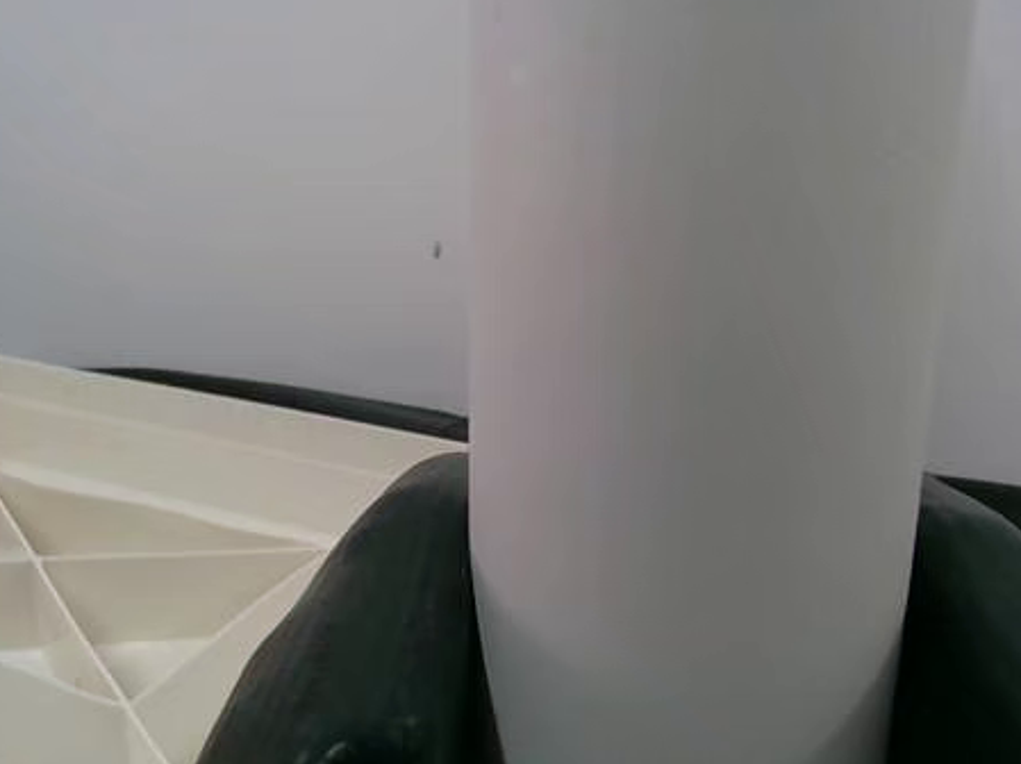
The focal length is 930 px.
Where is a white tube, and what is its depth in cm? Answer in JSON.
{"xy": [724, 57], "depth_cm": 5.6}
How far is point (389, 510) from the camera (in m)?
0.073
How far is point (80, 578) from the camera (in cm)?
29.7
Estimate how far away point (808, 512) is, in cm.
6.1
